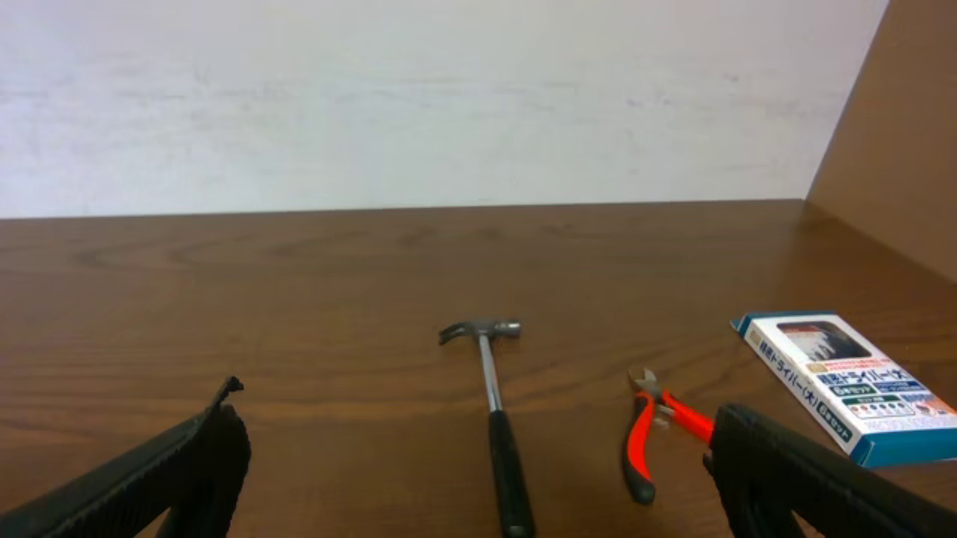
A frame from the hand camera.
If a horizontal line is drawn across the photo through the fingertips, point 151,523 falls below it.
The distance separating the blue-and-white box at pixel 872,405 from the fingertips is 337 mm.
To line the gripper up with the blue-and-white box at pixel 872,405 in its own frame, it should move 254 mm to the right and 138 mm down.
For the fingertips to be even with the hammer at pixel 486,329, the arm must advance 260 mm.
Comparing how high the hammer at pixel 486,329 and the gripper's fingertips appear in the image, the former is higher.
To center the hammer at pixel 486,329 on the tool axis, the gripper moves 8 mm to the right and 135 mm down.
